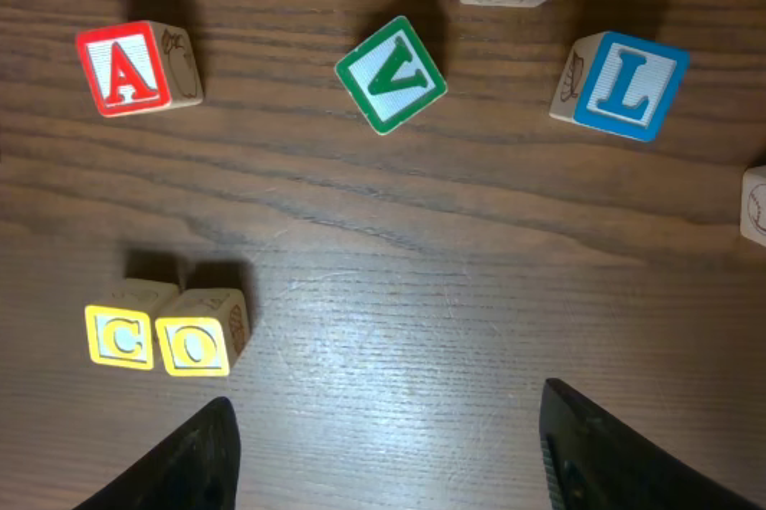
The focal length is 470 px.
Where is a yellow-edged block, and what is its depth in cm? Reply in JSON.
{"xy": [122, 313], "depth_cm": 20.1}
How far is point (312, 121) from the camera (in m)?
0.20
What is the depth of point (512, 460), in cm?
25.0
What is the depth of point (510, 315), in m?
0.22
